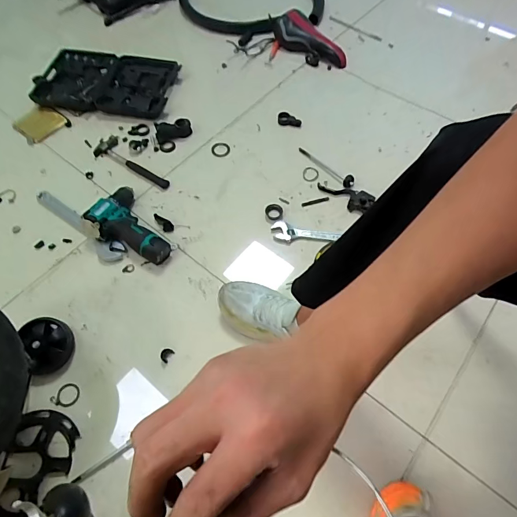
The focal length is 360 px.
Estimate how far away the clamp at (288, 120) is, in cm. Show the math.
Endpoints: (277, 119), (301, 122)
Real size ~ 7.0 cm
Size in pixels = sqrt((301 - 277)**2 + (122 - 119)**2) = 24 px
Distance from the camera = focal length * real size / size in pixels = 360 * 7.0 / 24 = 105.0 cm
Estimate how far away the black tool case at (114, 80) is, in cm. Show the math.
Endpoints: (33, 78), (167, 92)
Real size ~ 39.0 cm
Size in pixels = sqrt((167 - 33)**2 + (92 - 78)**2) = 135 px
Distance from the camera = focal length * real size / size in pixels = 360 * 39.0 / 135 = 104.0 cm
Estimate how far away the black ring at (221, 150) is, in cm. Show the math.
Endpoints: (211, 150), (230, 150)
Real size ~ 5.2 cm
Size in pixels = 230 - 211 = 19 px
Distance from the camera = focal length * real size / size in pixels = 360 * 5.2 / 19 = 98.5 cm
